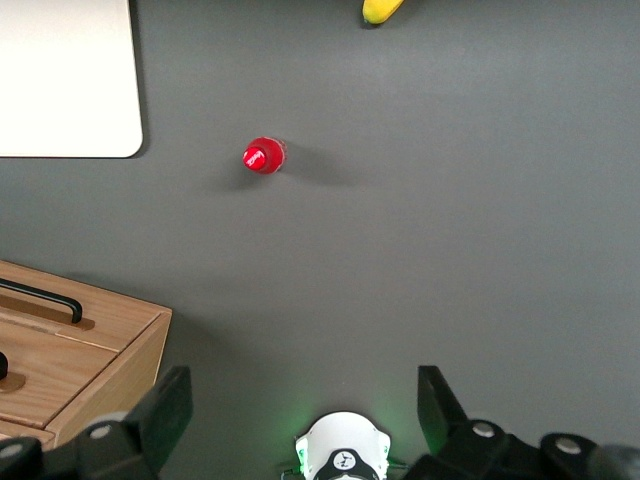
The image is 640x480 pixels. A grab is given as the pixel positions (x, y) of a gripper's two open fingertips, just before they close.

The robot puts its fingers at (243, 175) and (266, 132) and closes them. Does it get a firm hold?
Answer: Yes

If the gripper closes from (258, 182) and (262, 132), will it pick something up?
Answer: Yes

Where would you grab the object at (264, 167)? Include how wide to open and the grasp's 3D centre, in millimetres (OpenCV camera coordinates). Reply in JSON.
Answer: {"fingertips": [[257, 135], [269, 178]], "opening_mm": 57, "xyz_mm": [-80, -110, 507]}

